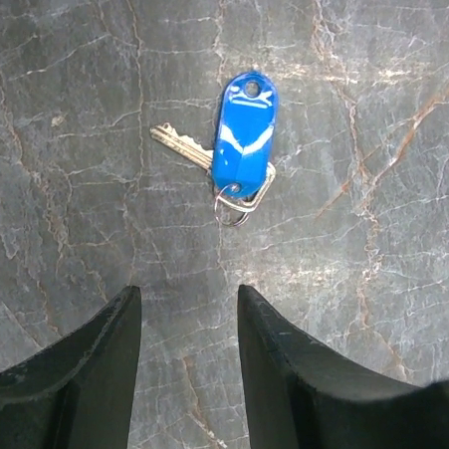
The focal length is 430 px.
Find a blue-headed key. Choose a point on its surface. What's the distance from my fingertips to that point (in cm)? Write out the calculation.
Where the fingertips would meet: pixel (187, 294), depth ≈ 14.9 cm
Blue-headed key: pixel (249, 100), depth ≈ 16.9 cm
Ahead = object depth - fingertip depth = 16.9 - 14.9 = 2.0 cm
Right of the fingertips ≈ 2.4 cm
Down from the fingertips ≈ -7.4 cm
Total distance = sqrt(ahead^2 + right^2 + down^2) = sqrt(2.0^2 + 2.4^2 + (-7.4)^2) = 8.0 cm
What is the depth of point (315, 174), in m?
0.18
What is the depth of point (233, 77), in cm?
17.0
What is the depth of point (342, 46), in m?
0.17
